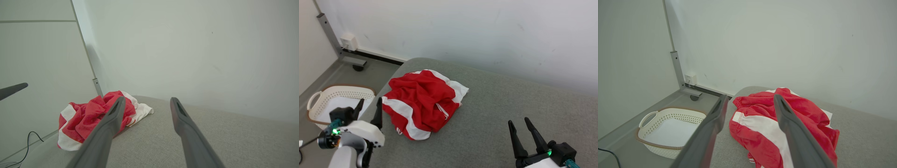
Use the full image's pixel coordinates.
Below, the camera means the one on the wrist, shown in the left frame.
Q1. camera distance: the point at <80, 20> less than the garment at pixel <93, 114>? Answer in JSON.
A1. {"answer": false}

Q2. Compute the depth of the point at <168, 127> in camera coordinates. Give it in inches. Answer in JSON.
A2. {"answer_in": 12}

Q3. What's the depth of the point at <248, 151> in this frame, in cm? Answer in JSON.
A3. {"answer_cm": 20}

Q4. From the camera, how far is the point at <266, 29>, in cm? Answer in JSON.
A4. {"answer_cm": 38}

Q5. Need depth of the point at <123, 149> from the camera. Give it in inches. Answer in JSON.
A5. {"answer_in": 10}

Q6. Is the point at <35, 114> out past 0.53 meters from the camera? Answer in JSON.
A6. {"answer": true}

